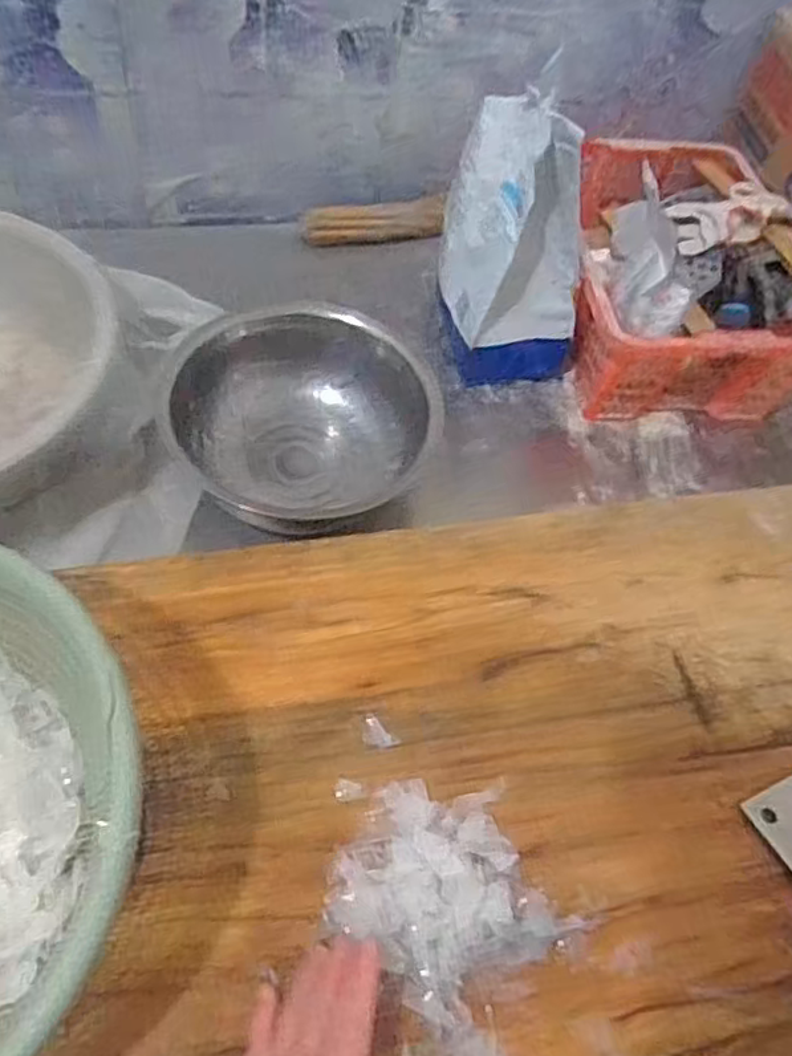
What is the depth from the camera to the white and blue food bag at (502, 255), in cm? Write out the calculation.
Edges: (513, 95), (505, 382)
True size across the line of sight ≈ 30.4 cm
Size in pixels = sqrt((513 - 505)^2 + (382 - 95)^2) = 287 px
Focal length ≈ 740 px
Depth = focal length * true size / size in pixels = 740 * 30.4 / 287 = 78.4 cm
